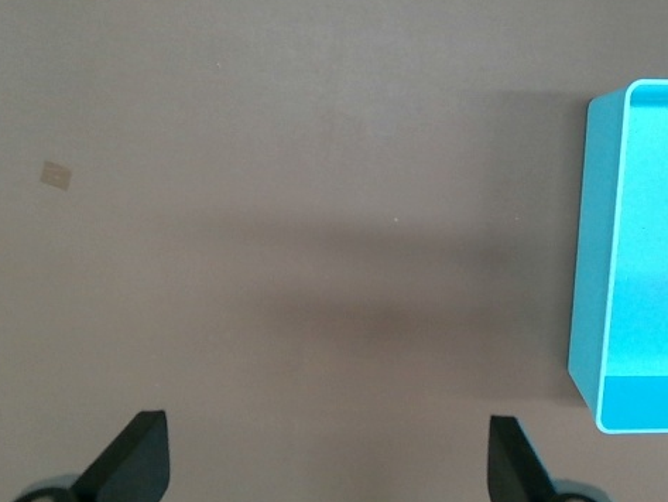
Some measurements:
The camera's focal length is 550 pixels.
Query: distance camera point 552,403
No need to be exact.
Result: Roughly 60 centimetres.
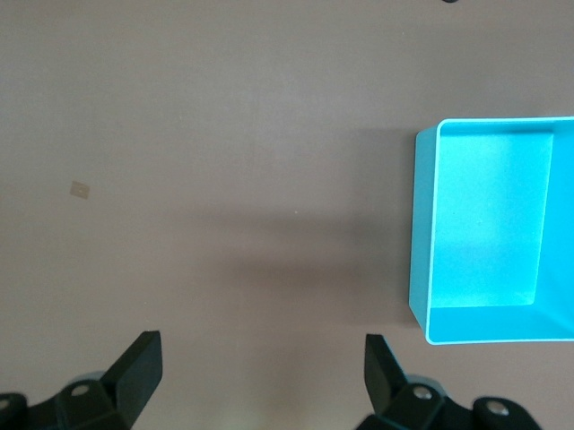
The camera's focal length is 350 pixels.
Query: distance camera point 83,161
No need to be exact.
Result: Roughly 56 centimetres.
